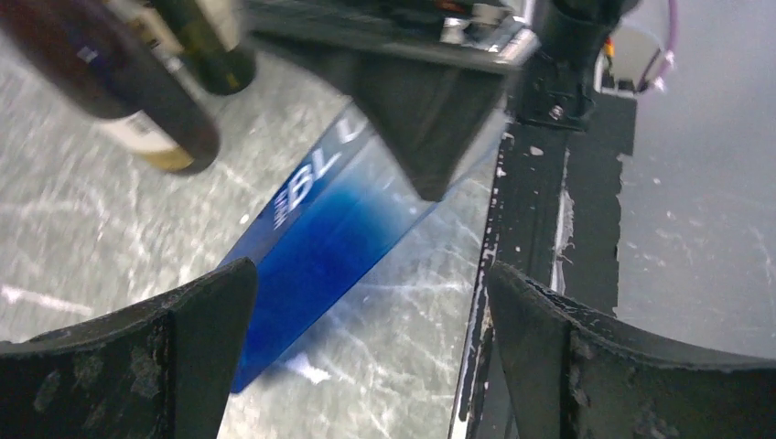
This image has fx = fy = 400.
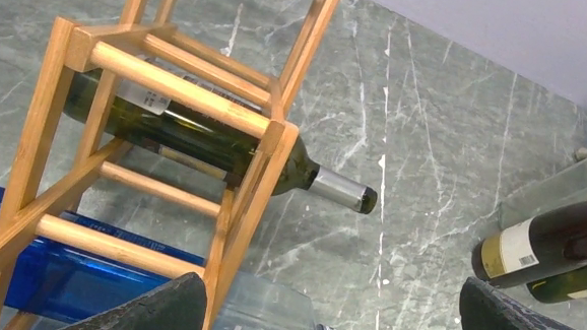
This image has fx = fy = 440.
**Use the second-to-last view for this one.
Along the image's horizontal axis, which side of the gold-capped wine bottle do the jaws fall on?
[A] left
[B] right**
B

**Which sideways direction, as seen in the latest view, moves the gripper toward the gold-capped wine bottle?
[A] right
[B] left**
B

